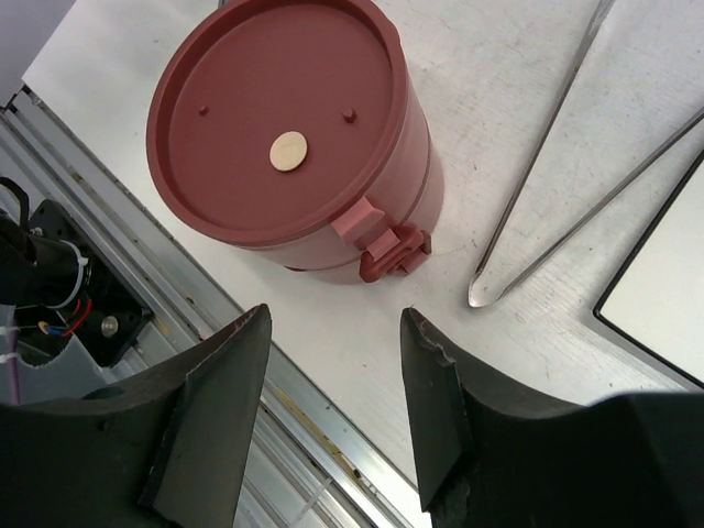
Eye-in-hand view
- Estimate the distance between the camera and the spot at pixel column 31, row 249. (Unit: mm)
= 352
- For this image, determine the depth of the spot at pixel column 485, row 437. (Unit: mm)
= 59
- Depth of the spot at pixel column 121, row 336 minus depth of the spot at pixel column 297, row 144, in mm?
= 178
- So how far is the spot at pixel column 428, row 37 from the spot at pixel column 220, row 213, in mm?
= 242
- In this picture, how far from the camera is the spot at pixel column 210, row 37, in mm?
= 244
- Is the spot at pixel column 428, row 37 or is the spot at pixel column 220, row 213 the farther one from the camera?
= spot at pixel column 428, row 37
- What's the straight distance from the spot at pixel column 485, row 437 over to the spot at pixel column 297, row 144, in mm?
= 183
